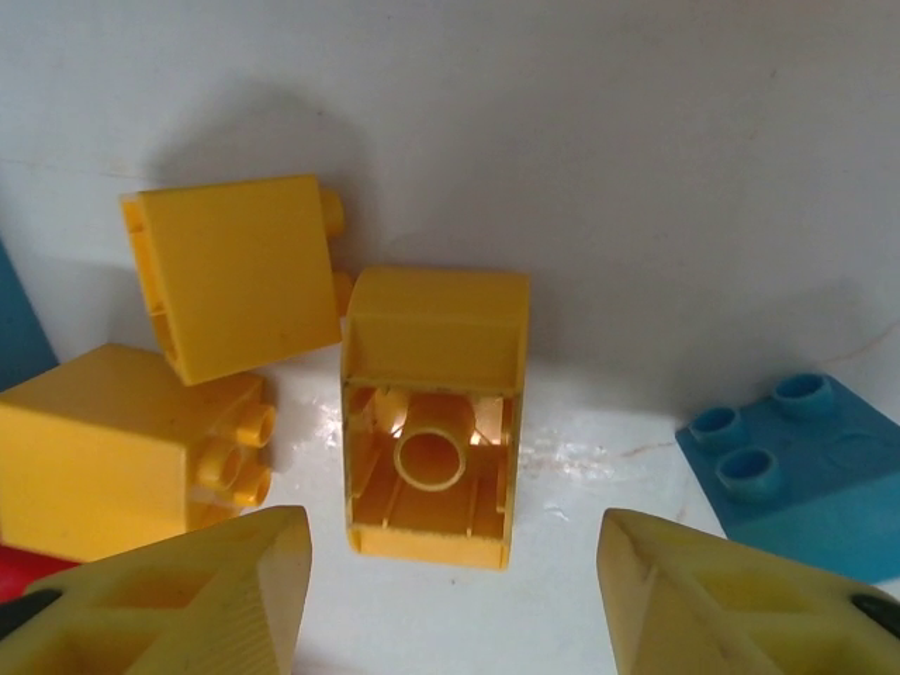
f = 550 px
### Would at least one of these be false in the camera view: 'the blue lego @ x=795, y=467 is right of the gripper', 'the gripper is left of the blue lego @ x=795, y=467'?
no

### An arrow drawn on the photo from the blue lego @ x=795, y=467 to the yellow brick @ x=123, y=457 points which way horizontally, left or right?
left

### If a curtain were drawn across the photo starting from the left edge, would the yellow brick @ x=123, y=457 be hidden before the centre is?
yes

